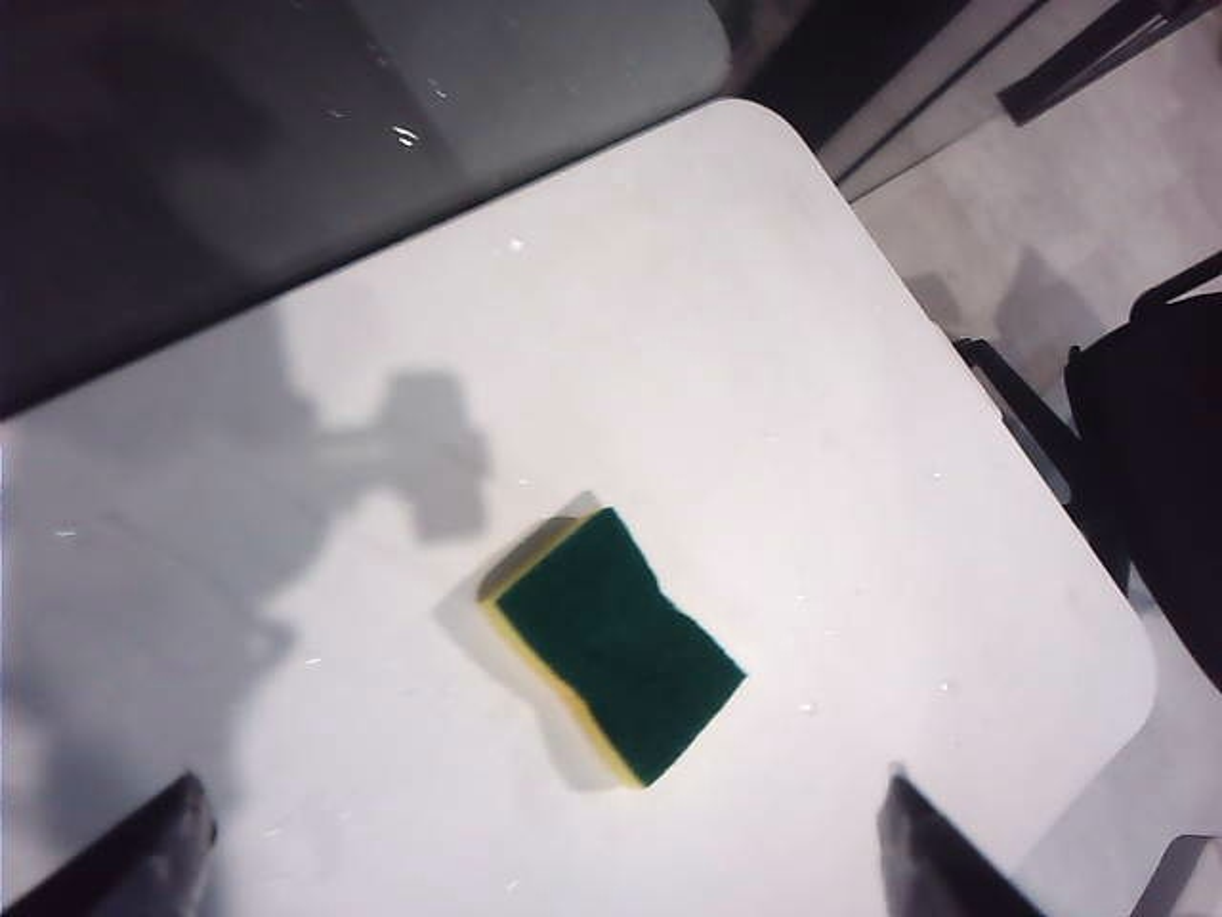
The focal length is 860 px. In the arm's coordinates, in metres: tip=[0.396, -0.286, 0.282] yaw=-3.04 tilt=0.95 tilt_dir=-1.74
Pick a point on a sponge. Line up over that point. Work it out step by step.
Sponge: pixel (615, 644)
Where the gripper would land: (342, 811)
Gap right in the picture ≈ 0.103 m
Gap up in the picture ≈ 0.070 m
Picture right, in the arm's axes = (cos(yaw), sin(yaw)) = (cos(-3.04), sin(-3.04)) = (-0.995, -0.101)
Picture up, in the arm's axes = (-sin(yaw), cos(yaw)) = (0.101, -0.995)
Move = gap right · picture right + gap up · picture up = 0.103 · (-0.995, -0.101) + 0.070 · (0.101, -0.995) = (-0.095, -0.080) m
Goal = tip + move = (0.396, -0.286) + (-0.095, -0.080) = (0.301, -0.366) m
Length of the move = √((-0.095)² + (-0.080)²) = 0.124 m
Lined up already (within 0.02 m)? 0.124 ≥ 0.02, so no
